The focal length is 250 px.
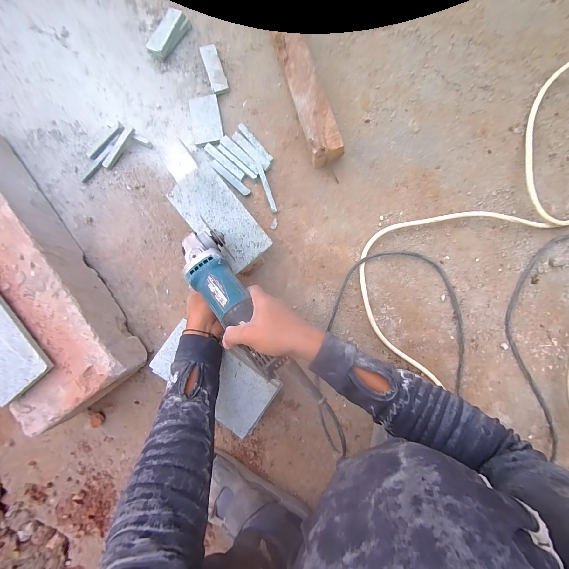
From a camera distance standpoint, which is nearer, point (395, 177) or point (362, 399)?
point (362, 399)

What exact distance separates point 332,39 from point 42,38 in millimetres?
640

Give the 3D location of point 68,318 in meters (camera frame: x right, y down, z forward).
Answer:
(-0.366, 0.057, 0.429)

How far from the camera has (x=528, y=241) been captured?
462 mm

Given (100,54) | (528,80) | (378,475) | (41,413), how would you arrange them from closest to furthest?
(378,475), (41,413), (528,80), (100,54)

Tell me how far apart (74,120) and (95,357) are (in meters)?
0.518

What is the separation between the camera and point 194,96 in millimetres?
533

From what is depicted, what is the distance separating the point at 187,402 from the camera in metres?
0.319

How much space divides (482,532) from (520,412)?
1.641 feet

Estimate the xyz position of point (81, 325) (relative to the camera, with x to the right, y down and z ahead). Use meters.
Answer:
(-0.340, 0.068, 0.425)

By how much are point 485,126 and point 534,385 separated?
0.480 metres

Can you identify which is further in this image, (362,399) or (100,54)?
(100,54)

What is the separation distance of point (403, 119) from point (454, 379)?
502 mm

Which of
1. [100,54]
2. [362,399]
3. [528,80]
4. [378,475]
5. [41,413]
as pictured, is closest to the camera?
[378,475]

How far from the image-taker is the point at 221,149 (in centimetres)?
50.2

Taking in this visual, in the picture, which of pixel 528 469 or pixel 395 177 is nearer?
pixel 528 469

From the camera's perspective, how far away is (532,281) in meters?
0.457

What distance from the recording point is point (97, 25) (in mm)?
562

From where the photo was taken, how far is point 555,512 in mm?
166

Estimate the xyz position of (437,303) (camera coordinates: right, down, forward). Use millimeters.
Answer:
(284, 35, 471)

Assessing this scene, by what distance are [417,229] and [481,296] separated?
166mm

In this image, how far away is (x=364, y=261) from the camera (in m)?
0.469

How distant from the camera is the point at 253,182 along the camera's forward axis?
509 mm
